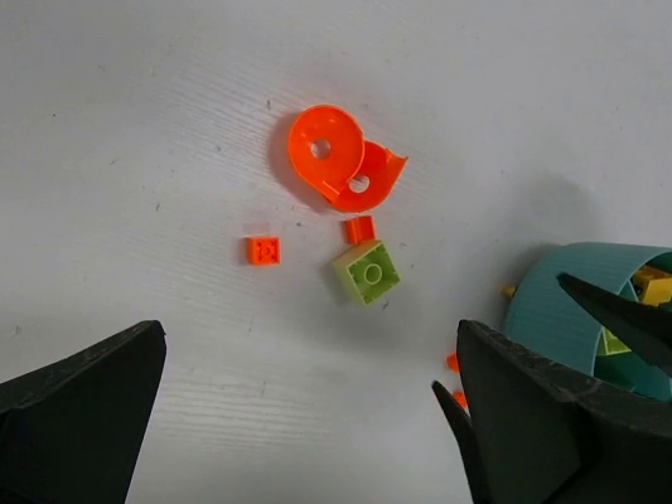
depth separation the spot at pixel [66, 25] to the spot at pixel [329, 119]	5.1 cm
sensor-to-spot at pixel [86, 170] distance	25.1 cm
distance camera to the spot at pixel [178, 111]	27.0 cm
